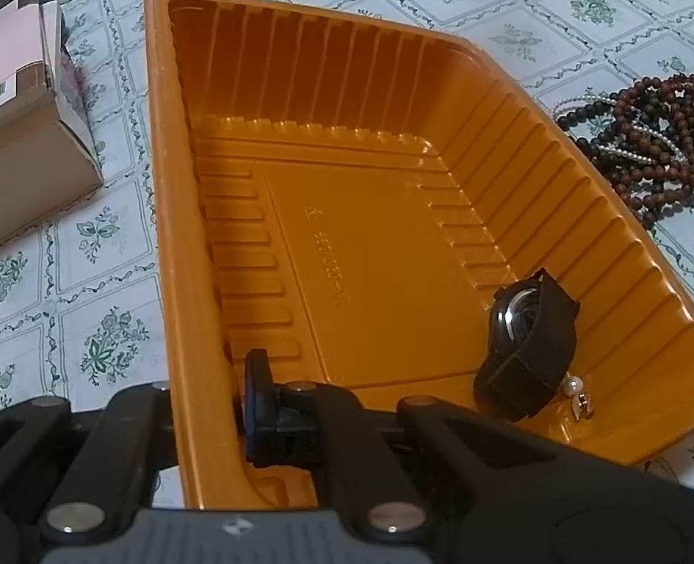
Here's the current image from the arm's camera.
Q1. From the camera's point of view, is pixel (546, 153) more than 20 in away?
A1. No.

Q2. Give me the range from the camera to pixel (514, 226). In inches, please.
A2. About 10.8 in.

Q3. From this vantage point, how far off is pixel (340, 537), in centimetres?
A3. About 5.9 cm.

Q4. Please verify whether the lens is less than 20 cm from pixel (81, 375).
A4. No.

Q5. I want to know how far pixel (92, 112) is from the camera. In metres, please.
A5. About 0.446 m.

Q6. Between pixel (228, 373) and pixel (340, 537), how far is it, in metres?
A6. About 0.064 m.

